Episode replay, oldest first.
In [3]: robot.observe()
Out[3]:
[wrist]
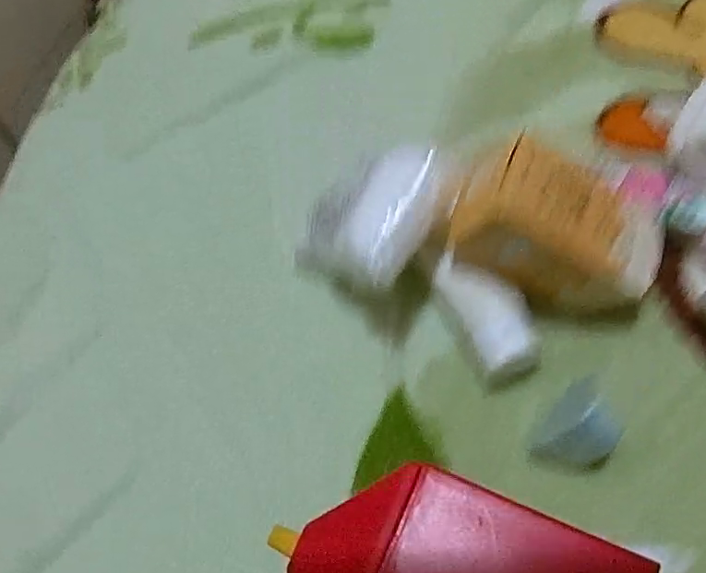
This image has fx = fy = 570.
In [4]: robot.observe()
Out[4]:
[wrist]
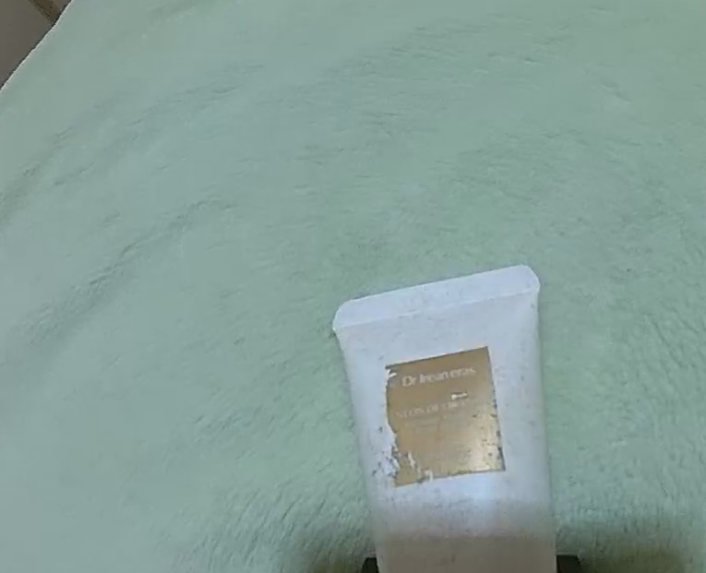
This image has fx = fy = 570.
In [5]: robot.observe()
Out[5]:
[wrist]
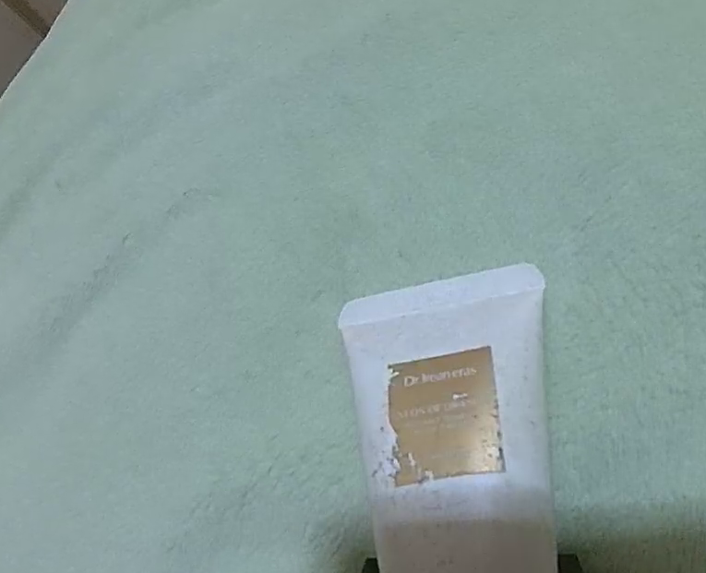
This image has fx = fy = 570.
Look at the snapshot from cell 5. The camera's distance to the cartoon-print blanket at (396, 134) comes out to 5.2 in.
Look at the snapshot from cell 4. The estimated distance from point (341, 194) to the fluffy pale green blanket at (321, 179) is 0.4 in.
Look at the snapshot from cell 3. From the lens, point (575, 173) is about 9.1 in away.
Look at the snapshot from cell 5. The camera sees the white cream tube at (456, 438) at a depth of 3.5 in.
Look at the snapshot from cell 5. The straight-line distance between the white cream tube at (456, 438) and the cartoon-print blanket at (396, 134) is 2.9 in.
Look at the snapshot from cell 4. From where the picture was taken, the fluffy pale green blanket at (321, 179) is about 6.0 in away.
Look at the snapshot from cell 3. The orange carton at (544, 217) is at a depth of 8.7 in.
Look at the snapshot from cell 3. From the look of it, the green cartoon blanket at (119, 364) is 13.0 in from the camera.
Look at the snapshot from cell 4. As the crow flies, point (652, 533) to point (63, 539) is 5.8 in.
